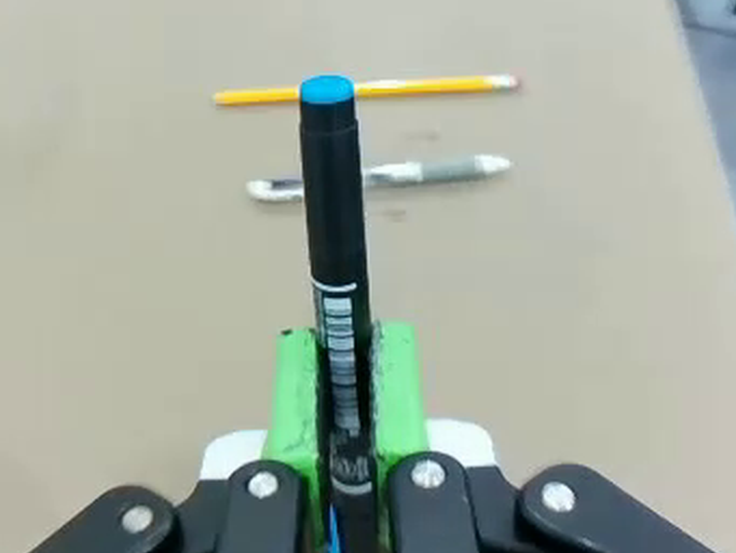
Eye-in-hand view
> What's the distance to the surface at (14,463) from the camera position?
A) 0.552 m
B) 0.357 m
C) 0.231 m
B
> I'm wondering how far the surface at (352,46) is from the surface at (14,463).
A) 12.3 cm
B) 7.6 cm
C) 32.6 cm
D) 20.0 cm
C
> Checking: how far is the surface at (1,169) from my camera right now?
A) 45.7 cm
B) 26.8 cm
A
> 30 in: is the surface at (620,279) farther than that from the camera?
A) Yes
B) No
B
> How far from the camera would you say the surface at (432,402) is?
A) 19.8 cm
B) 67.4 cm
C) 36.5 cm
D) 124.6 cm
C
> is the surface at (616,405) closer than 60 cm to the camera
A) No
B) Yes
B
